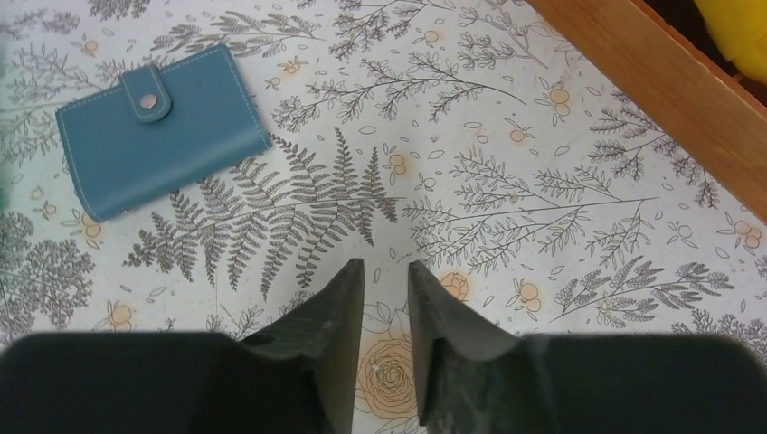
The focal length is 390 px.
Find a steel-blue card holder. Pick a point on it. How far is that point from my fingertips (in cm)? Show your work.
Where the fingertips would meet: at (385, 269), depth ~ 14.9 cm
Steel-blue card holder: at (168, 127), depth ~ 21.8 cm
Forward = object depth - fingertip depth = 21.8 - 14.9 = 6.9 cm
Right of the fingertips ~ -12.2 cm
Down from the fingertips ~ -7.1 cm
Distance = sqrt(forward**2 + right**2 + down**2) = sqrt(6.9**2 + (-12.2)**2 + (-7.1)**2) = 15.7 cm
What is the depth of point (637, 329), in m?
0.220
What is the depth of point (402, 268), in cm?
22.4
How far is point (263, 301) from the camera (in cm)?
21.7
